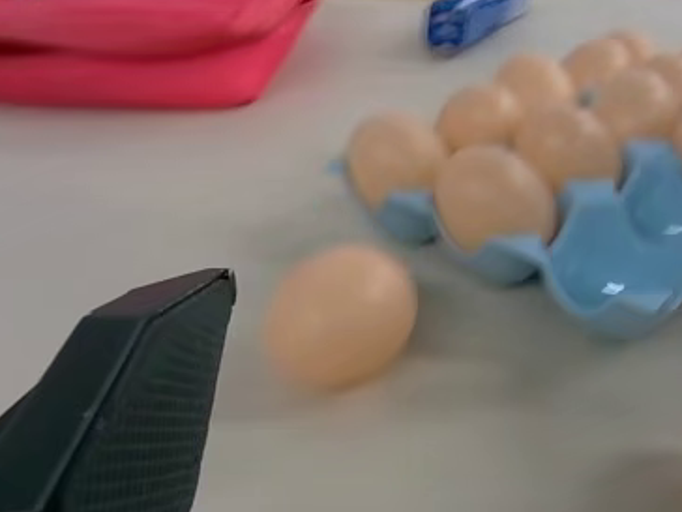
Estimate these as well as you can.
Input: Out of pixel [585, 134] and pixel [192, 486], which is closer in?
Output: pixel [192, 486]
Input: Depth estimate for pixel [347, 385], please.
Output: 219 mm
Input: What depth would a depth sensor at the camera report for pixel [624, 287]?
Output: 230 mm
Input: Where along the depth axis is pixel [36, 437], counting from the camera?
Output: 65 mm
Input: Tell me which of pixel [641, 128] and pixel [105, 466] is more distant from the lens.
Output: pixel [641, 128]
